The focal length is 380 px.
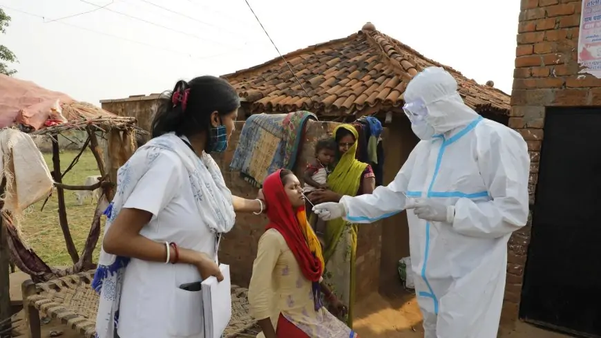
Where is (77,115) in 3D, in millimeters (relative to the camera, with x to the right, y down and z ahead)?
(-2286, -544, 3934)

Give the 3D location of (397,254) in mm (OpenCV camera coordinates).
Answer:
(1421, 1244, 5629)

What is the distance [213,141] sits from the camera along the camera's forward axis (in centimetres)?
167

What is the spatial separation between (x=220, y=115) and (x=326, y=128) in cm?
229

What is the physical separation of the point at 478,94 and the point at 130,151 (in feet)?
22.7

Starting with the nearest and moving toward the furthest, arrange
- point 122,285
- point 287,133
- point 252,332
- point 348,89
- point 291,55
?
point 122,285
point 252,332
point 287,133
point 348,89
point 291,55

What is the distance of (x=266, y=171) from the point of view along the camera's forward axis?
4164mm

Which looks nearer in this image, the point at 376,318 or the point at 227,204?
the point at 227,204

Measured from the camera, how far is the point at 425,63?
797 cm

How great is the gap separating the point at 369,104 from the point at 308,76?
8.19 ft

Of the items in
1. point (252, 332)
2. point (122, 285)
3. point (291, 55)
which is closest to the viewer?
point (122, 285)

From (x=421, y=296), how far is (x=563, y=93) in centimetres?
260

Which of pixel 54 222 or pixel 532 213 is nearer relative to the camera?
pixel 532 213

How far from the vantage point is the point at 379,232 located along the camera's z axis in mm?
4820

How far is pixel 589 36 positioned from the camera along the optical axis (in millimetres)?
3285

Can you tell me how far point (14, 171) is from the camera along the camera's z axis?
3336 mm

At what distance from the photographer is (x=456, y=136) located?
201cm

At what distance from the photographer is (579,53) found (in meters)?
3.37

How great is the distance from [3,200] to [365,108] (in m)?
4.23

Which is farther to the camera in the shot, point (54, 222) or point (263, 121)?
point (54, 222)

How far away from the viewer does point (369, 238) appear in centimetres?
457

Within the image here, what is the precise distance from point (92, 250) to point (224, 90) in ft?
11.7

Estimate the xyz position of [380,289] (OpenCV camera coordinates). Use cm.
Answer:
(106, 159, 509)
